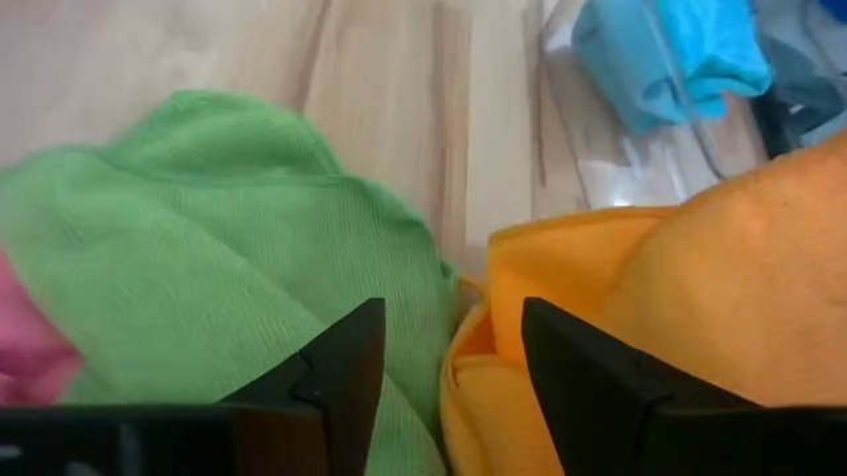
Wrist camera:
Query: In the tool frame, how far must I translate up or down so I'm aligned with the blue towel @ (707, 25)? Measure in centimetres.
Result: Shift 8.9 centimetres up.
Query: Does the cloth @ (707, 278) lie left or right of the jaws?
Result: Confirmed: right.
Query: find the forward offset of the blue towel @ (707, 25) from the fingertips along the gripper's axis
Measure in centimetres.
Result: The blue towel @ (707, 25): 21.1 centimetres.
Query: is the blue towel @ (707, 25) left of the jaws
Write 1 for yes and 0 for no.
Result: 0
